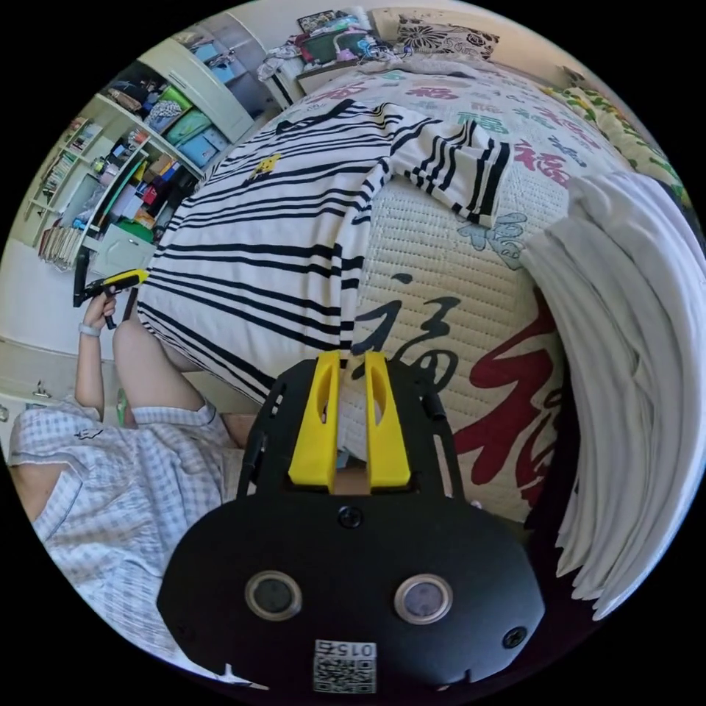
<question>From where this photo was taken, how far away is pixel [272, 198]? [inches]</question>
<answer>9.9 in.</answer>
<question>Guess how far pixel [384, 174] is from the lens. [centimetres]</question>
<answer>18.7 cm.</answer>
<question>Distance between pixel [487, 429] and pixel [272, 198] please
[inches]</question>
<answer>15.7 in.</answer>
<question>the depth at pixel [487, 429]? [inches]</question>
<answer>5.7 in.</answer>
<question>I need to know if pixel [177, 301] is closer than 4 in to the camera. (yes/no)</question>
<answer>No.</answer>
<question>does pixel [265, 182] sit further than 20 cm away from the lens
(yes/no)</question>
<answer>Yes.</answer>
